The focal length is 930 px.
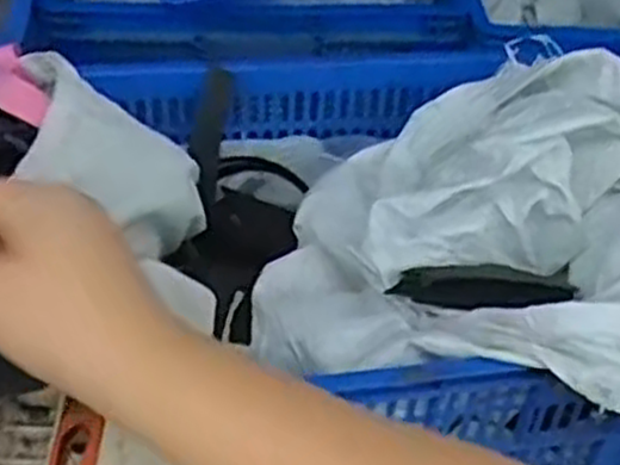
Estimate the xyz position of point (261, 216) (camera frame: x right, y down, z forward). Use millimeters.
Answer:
(-46, -15, 881)

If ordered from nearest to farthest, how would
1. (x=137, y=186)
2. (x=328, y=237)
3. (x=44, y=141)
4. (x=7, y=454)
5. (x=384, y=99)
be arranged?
(x=7, y=454)
(x=44, y=141)
(x=137, y=186)
(x=328, y=237)
(x=384, y=99)

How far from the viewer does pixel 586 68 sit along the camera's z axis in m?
0.816

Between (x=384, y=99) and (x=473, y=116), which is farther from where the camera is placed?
(x=384, y=99)

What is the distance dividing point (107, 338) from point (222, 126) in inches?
23.33

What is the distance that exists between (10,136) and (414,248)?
0.329 metres

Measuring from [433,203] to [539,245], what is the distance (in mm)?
118

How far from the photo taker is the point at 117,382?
0.337 meters

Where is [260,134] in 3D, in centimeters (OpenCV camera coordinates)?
(-5.0, -9.9, 93.3)

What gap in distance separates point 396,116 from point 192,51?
32.1 centimetres

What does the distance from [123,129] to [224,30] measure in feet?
1.536

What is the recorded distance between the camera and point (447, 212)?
773 millimetres

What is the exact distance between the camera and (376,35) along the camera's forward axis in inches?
45.95

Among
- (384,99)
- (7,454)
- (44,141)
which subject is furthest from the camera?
(384,99)

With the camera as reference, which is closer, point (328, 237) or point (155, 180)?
point (155, 180)

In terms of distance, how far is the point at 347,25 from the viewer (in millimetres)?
1166

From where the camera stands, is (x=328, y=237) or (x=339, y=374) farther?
(x=328, y=237)

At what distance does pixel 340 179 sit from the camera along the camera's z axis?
34.31 inches

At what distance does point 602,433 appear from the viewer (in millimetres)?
739

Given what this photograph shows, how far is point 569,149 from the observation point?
0.758m

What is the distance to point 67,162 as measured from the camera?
669mm

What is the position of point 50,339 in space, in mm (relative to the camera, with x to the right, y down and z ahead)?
(-94, 39, 340)

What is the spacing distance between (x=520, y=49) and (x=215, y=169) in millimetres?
310
